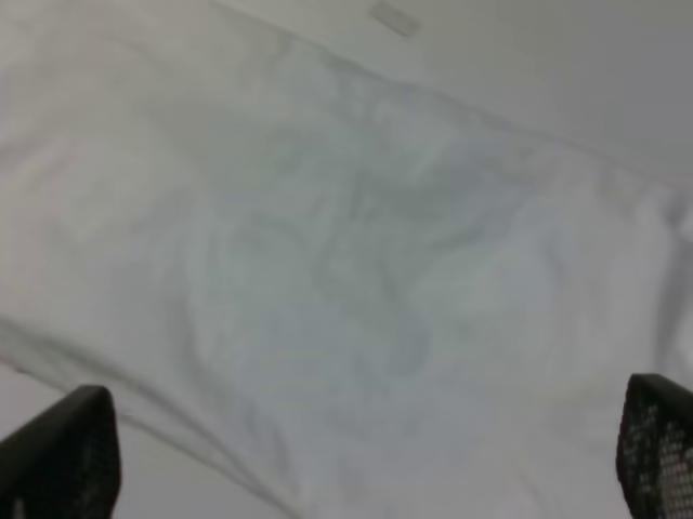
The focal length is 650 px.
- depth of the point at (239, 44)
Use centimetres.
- 38.4 centimetres
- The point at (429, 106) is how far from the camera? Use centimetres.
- 37.2 centimetres
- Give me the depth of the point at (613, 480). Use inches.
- 11.8 inches
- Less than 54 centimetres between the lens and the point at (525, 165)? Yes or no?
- Yes
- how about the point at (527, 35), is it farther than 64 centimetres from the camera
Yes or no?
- No
